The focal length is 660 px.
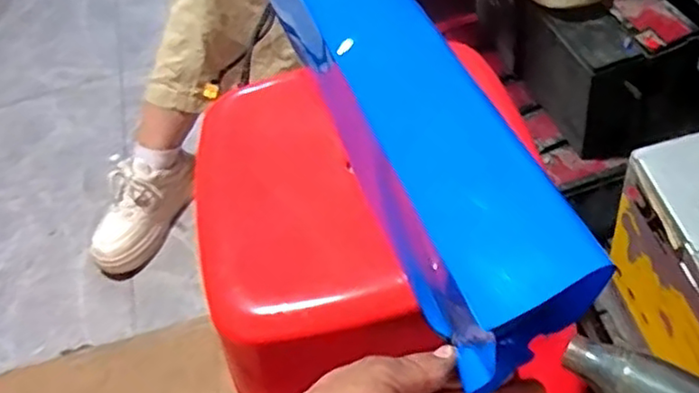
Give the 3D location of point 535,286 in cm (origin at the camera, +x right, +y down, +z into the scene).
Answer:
(9.1, 4.4, 31.8)

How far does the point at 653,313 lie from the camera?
0.628m

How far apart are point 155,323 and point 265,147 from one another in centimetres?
57.2

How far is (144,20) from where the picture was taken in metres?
1.598

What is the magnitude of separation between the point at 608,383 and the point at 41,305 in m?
1.041

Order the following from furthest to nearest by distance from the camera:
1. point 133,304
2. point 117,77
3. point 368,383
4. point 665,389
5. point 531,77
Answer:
point 117,77 > point 133,304 > point 531,77 > point 368,383 > point 665,389

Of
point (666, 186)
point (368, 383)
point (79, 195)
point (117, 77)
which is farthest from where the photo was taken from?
point (117, 77)

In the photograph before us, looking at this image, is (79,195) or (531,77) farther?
(79,195)

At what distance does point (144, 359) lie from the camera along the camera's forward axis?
1042 millimetres

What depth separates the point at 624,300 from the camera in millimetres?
682

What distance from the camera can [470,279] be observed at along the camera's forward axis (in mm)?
330

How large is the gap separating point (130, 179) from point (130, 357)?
0.272 meters

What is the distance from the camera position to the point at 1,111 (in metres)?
1.446

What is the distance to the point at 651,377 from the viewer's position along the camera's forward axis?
0.288 metres

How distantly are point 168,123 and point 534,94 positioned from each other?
584 mm

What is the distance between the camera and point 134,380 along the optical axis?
41.21 inches

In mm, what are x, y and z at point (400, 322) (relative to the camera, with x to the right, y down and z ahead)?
(37, 89, 478)

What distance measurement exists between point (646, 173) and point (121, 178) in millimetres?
823

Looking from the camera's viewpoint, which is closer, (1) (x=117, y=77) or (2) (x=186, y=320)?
(2) (x=186, y=320)

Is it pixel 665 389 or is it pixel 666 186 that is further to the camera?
pixel 666 186

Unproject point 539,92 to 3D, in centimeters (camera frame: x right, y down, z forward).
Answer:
(28.4, -15.5, 95.4)

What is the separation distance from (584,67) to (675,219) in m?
0.327

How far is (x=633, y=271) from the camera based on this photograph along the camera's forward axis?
65.7 cm
